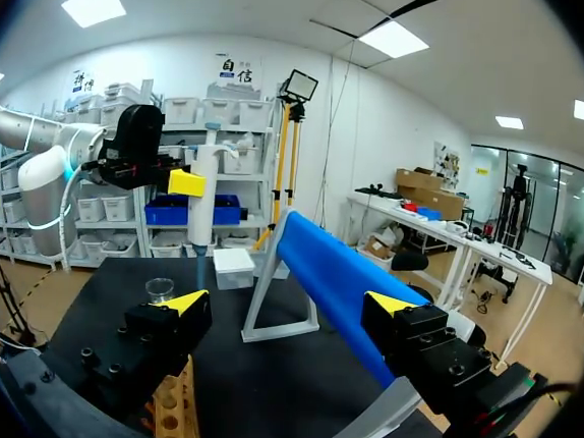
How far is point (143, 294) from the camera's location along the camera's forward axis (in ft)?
1.453

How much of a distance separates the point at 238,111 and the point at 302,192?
124.2cm

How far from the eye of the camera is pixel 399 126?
2.890 meters

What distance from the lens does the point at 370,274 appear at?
0.159 meters

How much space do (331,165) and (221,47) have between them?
78.98 inches

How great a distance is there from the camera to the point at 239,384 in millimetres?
271

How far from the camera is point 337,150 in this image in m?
2.605

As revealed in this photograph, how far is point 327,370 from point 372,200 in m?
2.060

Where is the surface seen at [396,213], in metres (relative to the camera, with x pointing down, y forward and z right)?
(-0.051, 1.797, 0.951)

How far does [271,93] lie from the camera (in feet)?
6.967

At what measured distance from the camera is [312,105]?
7.631 ft

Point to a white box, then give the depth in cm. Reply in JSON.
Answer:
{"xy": [234, 267], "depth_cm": 54.1}

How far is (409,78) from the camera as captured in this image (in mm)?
2398

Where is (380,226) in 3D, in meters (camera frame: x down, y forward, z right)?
(0.118, 3.153, 1.372)

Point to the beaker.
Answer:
(160, 284)

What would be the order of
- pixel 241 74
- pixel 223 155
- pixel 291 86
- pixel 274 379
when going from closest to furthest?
pixel 274 379, pixel 291 86, pixel 223 155, pixel 241 74

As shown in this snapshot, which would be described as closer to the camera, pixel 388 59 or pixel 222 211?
pixel 222 211

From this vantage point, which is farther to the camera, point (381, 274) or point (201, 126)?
point (201, 126)

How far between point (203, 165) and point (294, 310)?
0.404m
